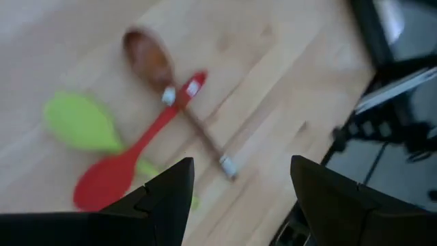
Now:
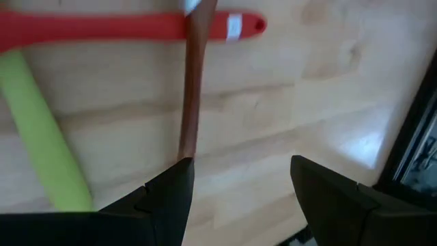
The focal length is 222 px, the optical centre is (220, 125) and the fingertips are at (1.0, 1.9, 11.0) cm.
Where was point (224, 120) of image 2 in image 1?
[223, 122]
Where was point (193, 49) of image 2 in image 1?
[185, 109]
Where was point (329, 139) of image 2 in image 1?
[305, 77]
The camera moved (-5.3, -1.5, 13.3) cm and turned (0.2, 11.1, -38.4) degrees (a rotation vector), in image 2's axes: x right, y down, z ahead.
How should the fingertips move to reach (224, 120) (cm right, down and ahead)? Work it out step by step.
Match in image 1: (223, 122)
Lens distortion: small
Without the rotation = (223, 122) rotated by (-0.2, -11.1, 38.4) degrees = (184, 111)
Parallax in x = 184 - 224 = -40 px
Pixels from centre = 184 - 220 = -36 px
Depth = (focal length · move right - pixels from centre · move ahead) / parallax = (222 · (-5.3) - (-36) · 13.3) / (-40) = (-1176.6 - (-478.8)) / (-40) = -697.8 / (-40) = 17.4 cm
Right of the camera = (x - centre x) · depth / focal length = (224 - 220) · 17.4 / 222 = 0.3 cm
Down from the camera = (y - centre y) · depth / focal length = (120 - 125) · 17.4 / 222 = -0.4 cm
From the fingertips = (right, down, depth) - fingertips = (0.3, -0.4, 17.4) - (1.0, 1.9, 11.0) = (-0.7, -2.3, 6.4) cm
Between the fingers? no
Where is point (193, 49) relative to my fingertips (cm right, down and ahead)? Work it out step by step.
Match in image 1: (185, 109)
Lens distortion: small
Without the rotation = (185, 109) rotated by (-0.2, -11.1, 38.4) degrees = (161, 76)
Parallax in x = 161 - 193 = -32 px
Pixels from centre = 161 - 220 = -59 px
Depth = (focal length · move right - pixels from centre · move ahead) / parallax = (222 · (-5.3) - (-59) · 13.3) / (-32) = (-1176.6 - (-784.7)) / (-32) = -391.9 / (-32) = 12.2 cm
Right of the camera = (x - centre x) · depth / focal length = (193 - 220) · 12.2 / 222 = -1.5 cm
Down from the camera = (y - centre y) · depth / focal length = (49 - 125) · 12.2 / 222 = -4.2 cm
From the fingertips = (right, down, depth) - fingertips = (-1.5, -4.2, 12.2) - (1.0, 1.9, 11.0) = (-2.5, -6.1, 1.2) cm
Between the fingers? no
